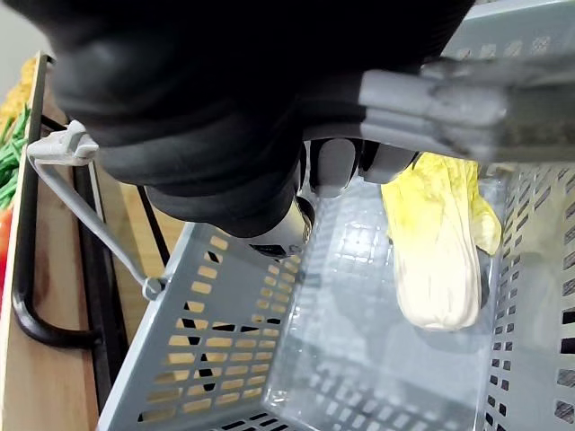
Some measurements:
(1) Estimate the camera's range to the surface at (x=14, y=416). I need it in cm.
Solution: Roughly 21.5 cm from the viewpoint.
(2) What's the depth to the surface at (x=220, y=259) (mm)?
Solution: Its depth is about 259 mm.
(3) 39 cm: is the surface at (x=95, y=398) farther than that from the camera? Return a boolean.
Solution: false
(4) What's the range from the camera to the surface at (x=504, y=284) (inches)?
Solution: Roughly 9.4 in from the viewpoint.
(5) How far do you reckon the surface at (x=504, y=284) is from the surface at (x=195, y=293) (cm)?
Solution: It's about 27.4 cm.
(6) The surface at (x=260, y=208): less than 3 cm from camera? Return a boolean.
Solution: false
